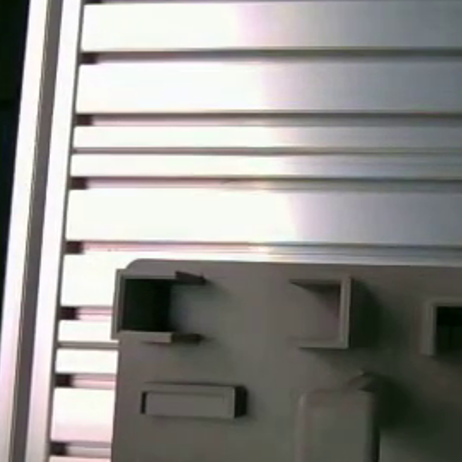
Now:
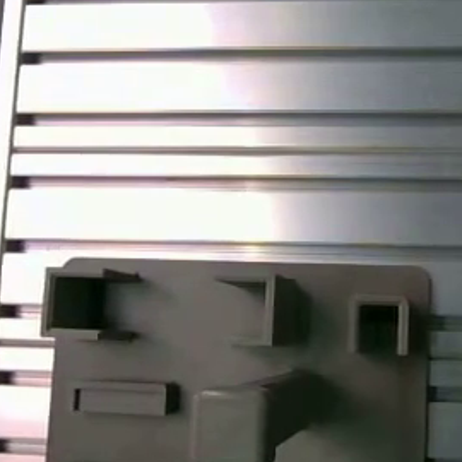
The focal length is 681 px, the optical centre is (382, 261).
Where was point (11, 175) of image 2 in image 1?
[70, 176]
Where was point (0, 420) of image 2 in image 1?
[62, 422]
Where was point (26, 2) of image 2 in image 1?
[84, 2]
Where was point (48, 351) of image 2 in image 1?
[111, 354]
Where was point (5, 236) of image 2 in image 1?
[66, 238]
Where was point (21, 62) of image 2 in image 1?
[80, 62]
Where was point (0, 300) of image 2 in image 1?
[61, 302]
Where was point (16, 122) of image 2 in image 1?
[75, 122]
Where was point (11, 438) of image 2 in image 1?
[72, 441]
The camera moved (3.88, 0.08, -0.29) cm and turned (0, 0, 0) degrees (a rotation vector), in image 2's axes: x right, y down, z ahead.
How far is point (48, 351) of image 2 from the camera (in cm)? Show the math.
Match in image 1: (111, 354)
Lens distortion: small
Corrected for the turn = (111, 354) rotated by (0, 0, 0) degrees = (111, 354)
Disparity in x = 111 − 48 = 63 px
Pixels from centre = 111 − 382 = -271 px
Depth = (focal length × move right − pixels from centre × move ahead) ÷ disparity = (681 × 3.88 − (-271) × (-0.29)) ÷ 63 = (2642.28 − 78.59) ÷ 63 = 2563.69 ÷ 63 = 40.7 cm
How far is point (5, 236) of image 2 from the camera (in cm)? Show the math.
Match in image 1: (66, 238)
Lens distortion: small
Corrected for the turn = (66, 238) rotated by (0, 0, 0) degrees = (66, 238)
Disparity in x = 66 − 5 = 61 px
Pixels from centre = 66 − 382 = -316 px
Depth = (focal length × move right − pixels from centre × move ahead) ÷ disparity = (681 × 3.88 − (-316) × (-0.29)) ÷ 61 = (2642.28 − 91.64) ÷ 61 = 2550.64 ÷ 61 = 41.8 cm
